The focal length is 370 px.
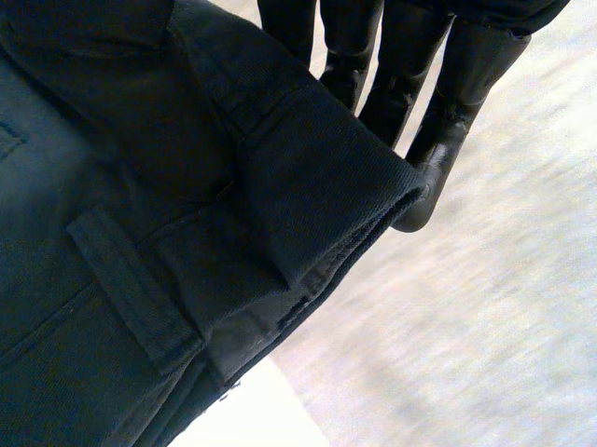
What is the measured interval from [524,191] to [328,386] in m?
0.407

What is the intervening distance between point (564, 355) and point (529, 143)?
0.284 meters

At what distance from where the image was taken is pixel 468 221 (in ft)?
1.713

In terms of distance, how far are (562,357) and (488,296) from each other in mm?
113

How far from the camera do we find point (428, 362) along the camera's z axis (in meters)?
0.528

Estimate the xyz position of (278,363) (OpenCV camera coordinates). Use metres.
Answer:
(-0.028, 0.238, 0.608)

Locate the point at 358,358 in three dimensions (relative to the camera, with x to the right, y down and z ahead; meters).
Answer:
(0.097, 0.212, 0.563)

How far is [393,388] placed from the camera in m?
0.543

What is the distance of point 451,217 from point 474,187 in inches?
2.05

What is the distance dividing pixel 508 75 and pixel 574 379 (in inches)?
16.37

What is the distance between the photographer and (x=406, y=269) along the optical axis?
21.56 inches

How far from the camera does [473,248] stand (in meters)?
0.518

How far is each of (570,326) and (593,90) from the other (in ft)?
1.021

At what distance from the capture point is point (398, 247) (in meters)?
0.553

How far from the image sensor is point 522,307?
491 millimetres

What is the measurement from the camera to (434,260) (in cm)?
53.5

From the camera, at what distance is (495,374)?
0.497m

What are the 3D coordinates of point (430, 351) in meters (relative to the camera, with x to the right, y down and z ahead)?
(0.195, 0.190, 0.528)
